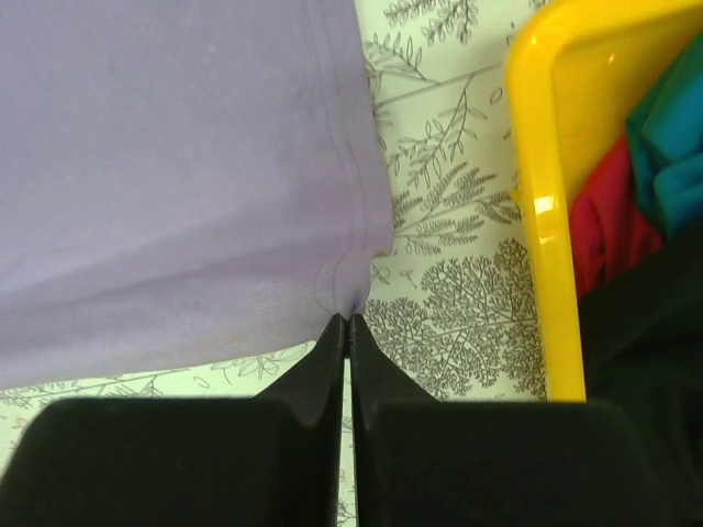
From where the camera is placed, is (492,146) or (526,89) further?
(492,146)

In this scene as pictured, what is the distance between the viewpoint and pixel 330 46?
0.576 ft

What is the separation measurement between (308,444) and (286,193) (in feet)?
0.548

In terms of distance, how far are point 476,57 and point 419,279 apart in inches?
3.98

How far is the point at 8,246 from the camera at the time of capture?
0.235 meters

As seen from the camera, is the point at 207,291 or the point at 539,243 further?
the point at 207,291

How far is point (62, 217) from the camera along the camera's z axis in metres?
0.224

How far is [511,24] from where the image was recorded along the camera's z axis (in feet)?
0.541

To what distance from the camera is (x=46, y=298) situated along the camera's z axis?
245 millimetres

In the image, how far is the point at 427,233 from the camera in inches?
8.05

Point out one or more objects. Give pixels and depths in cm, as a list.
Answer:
- shirt (165,165): 20.6 cm

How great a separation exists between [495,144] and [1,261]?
0.268m

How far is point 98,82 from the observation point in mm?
195

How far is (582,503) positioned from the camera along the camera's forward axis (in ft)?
0.097

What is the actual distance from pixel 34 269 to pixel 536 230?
257 millimetres

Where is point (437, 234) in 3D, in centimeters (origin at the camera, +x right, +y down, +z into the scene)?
(4.1, -1.6, 20.4)

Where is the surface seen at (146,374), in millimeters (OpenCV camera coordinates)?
(-127, 66, 265)

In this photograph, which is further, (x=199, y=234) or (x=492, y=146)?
(x=199, y=234)
